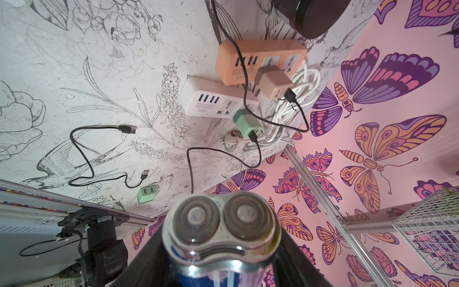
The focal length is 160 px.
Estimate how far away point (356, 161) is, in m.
0.54
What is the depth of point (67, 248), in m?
0.51
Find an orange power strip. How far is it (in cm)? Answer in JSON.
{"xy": [263, 53], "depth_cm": 23.4}
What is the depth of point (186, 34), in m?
0.20
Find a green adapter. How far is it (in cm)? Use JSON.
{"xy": [247, 124], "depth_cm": 29.9}
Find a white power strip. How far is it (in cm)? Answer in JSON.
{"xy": [208, 99], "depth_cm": 25.3}
